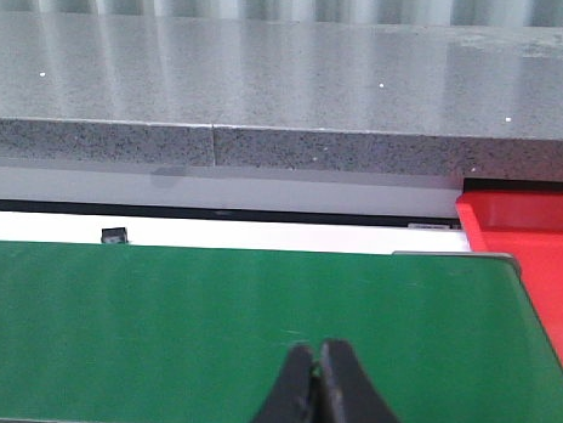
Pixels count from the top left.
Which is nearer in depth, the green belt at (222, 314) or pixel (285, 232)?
The green belt at (222, 314)
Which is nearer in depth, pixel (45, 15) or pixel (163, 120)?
Pixel (163, 120)
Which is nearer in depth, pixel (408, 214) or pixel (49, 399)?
Pixel (49, 399)
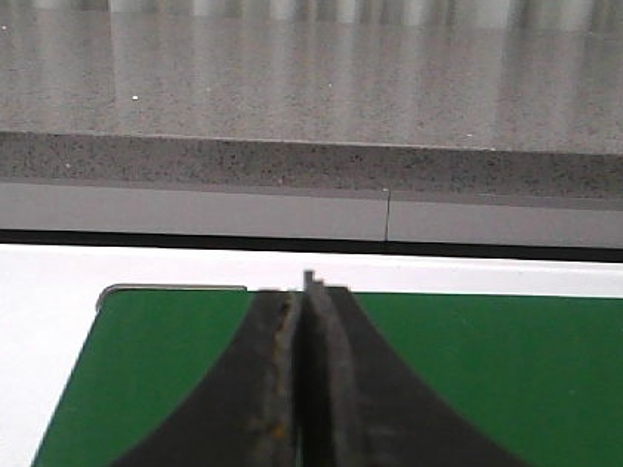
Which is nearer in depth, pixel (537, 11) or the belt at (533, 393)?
The belt at (533, 393)
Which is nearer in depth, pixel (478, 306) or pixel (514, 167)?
Pixel (478, 306)
